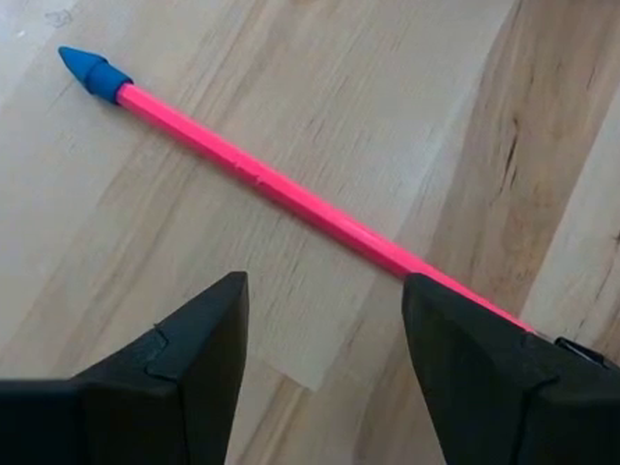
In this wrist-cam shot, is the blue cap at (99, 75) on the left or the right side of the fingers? Left
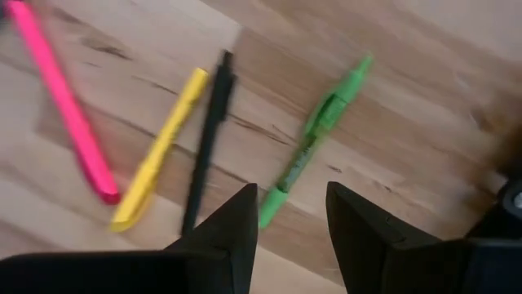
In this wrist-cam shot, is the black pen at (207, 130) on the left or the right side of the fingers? Left
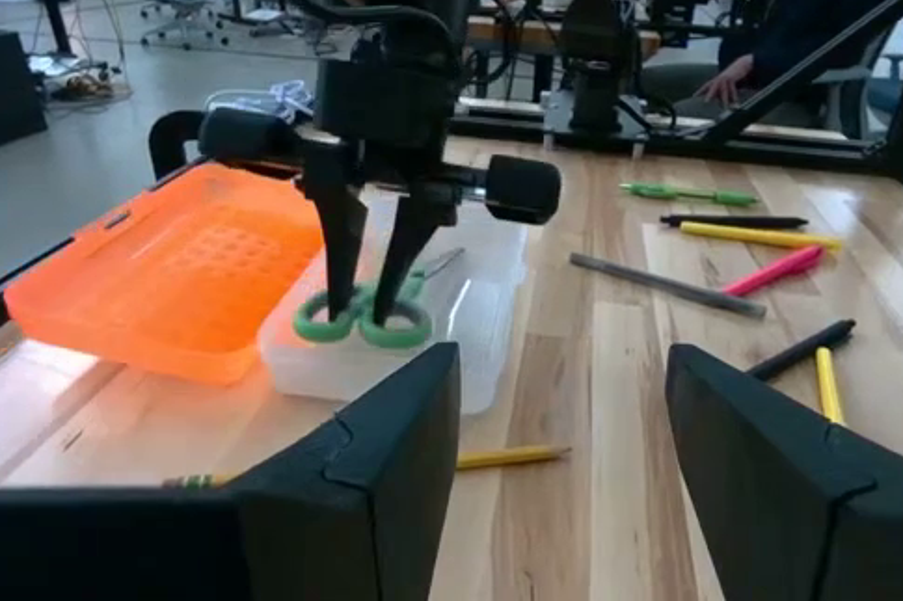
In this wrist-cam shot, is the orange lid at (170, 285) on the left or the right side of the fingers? Left
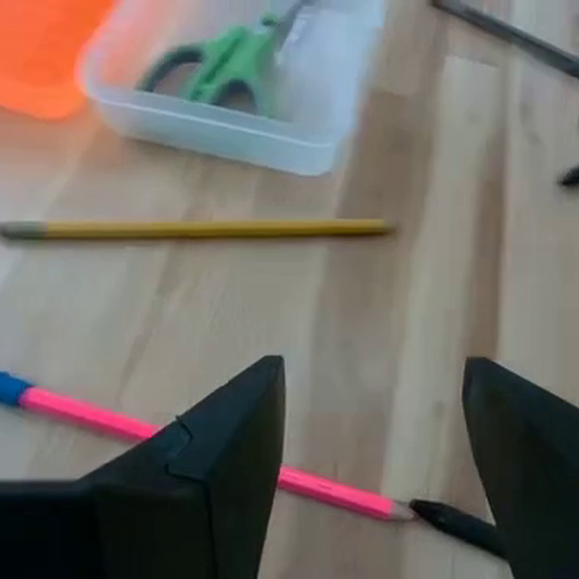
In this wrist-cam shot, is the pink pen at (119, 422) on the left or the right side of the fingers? Left
